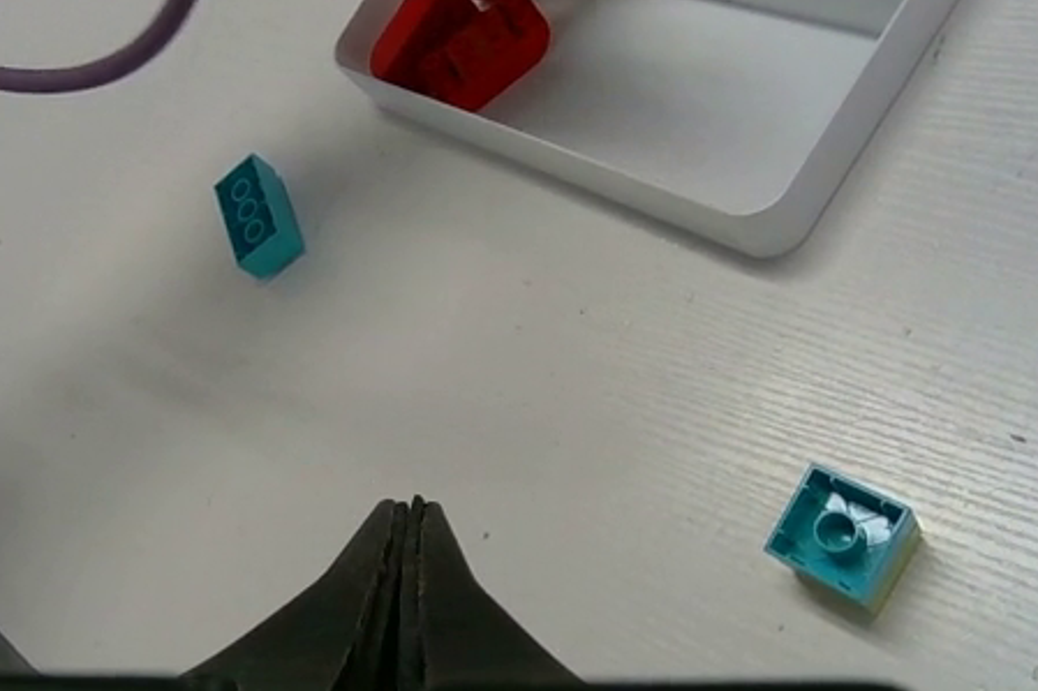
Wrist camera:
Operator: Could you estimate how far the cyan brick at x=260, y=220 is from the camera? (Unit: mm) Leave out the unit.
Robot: 488
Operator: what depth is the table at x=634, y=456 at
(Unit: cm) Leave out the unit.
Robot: 35.9
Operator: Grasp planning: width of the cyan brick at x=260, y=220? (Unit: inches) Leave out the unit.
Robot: 1.6
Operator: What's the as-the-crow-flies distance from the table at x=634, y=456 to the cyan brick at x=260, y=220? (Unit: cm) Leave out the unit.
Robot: 25.0
